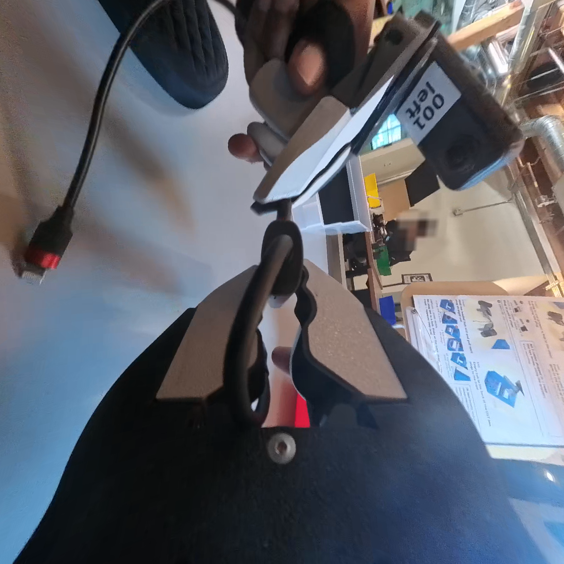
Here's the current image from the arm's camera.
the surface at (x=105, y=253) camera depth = 13 cm
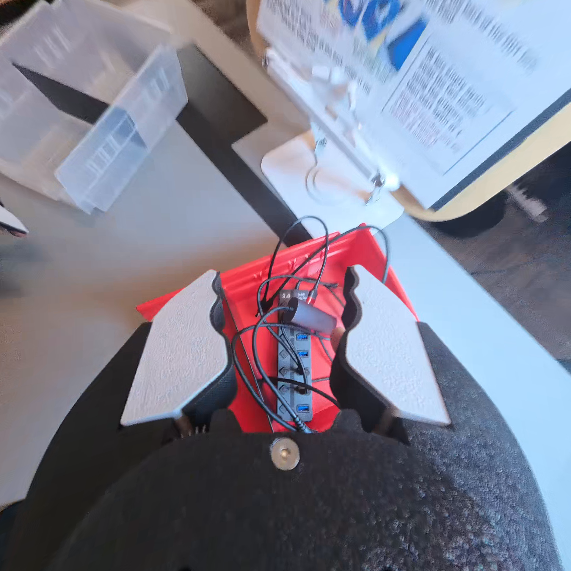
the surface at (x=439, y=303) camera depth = 37 cm
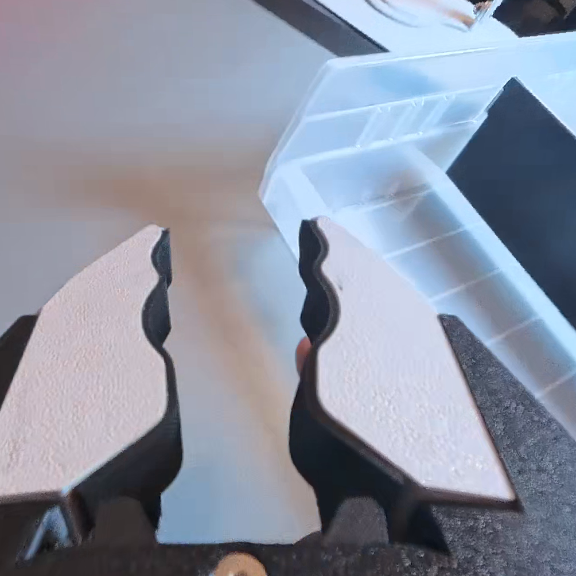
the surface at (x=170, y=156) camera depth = 27 cm
